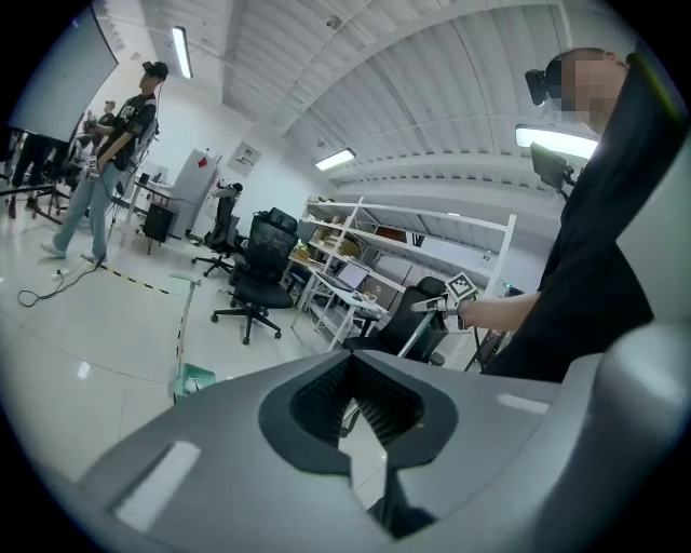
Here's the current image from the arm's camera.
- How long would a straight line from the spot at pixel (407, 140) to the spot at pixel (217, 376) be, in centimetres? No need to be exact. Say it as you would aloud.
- three hundred twenty-five centimetres
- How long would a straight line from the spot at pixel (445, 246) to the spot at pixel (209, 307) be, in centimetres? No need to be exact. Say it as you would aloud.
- four hundred twenty centimetres
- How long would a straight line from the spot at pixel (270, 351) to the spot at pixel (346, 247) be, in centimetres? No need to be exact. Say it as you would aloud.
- one hundred eighty-one centimetres
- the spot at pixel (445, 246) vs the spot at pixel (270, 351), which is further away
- the spot at pixel (445, 246)
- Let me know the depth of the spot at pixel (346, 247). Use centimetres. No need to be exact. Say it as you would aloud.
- two hundred fifty-five centimetres
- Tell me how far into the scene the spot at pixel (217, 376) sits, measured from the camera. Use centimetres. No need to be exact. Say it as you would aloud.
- seventy-six centimetres
